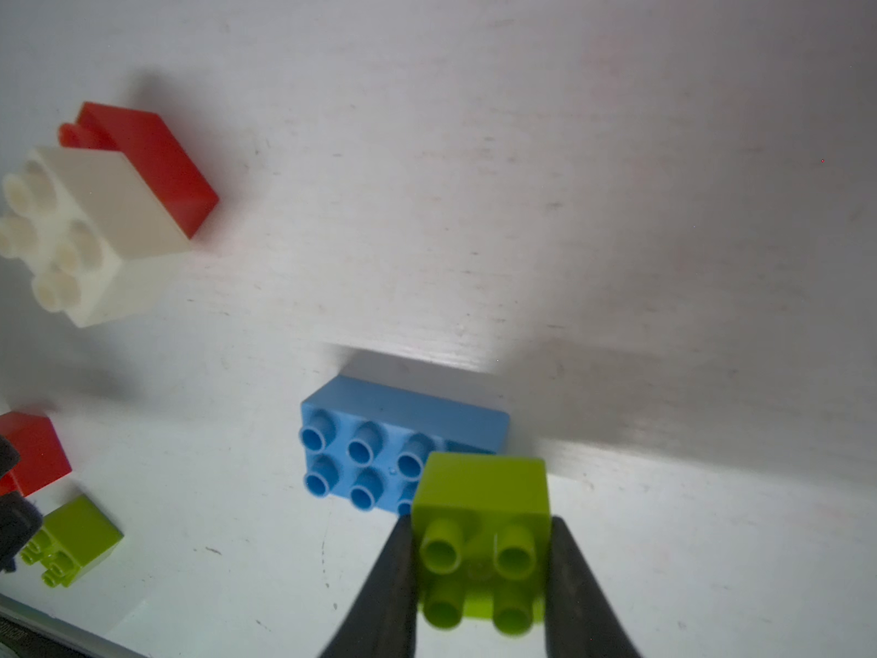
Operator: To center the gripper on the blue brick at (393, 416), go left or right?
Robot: left
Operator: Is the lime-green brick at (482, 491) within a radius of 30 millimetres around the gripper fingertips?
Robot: yep
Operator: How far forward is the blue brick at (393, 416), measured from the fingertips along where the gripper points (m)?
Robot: 0.026
